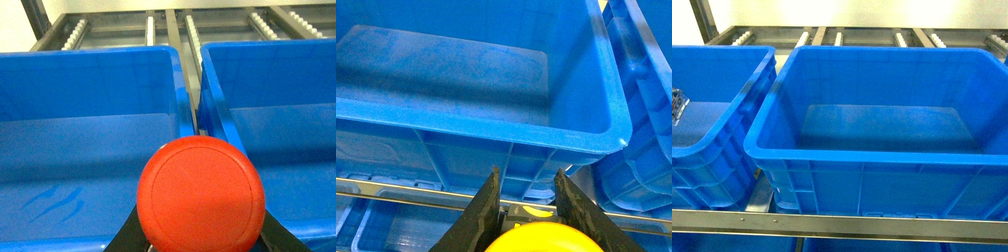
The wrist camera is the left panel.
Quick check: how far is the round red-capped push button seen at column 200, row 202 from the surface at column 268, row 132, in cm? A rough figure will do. around 43 cm
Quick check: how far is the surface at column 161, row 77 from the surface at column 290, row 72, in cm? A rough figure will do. around 26 cm
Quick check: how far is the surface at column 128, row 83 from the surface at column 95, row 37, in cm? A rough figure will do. around 68 cm
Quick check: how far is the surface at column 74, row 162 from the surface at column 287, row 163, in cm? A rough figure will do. around 41 cm
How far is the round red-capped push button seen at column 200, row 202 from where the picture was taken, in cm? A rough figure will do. around 6 cm
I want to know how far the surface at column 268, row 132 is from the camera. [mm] around 450 mm
